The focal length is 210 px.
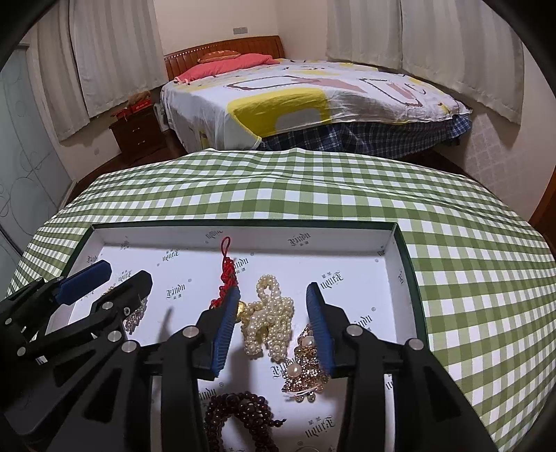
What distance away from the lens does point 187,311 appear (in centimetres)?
15.4

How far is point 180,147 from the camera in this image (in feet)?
5.49

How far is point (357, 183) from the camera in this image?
268 millimetres

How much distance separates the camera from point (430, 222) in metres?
0.18

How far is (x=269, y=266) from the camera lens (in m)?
0.17

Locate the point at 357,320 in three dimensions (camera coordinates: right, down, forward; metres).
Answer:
(0.062, 0.058, 0.135)

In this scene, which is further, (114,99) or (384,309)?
(114,99)

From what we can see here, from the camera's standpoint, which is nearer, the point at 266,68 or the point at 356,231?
the point at 356,231

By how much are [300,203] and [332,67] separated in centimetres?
125.7

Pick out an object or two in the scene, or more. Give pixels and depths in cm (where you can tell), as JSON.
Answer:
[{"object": "pearl strand", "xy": [269, 321]}, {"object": "gold earring", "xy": [306, 368], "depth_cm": 11.1}]

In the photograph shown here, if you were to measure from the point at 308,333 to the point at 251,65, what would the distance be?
2.09 meters

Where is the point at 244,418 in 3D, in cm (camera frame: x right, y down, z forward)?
(-1.5, 10.3, 8.9)

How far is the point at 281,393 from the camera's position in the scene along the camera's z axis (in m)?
0.11

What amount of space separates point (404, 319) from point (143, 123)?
2.18 meters

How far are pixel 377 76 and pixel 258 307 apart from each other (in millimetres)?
1129

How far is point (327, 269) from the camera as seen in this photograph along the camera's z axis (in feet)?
0.54

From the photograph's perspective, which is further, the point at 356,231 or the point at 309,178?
the point at 309,178

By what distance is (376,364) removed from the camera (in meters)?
0.06
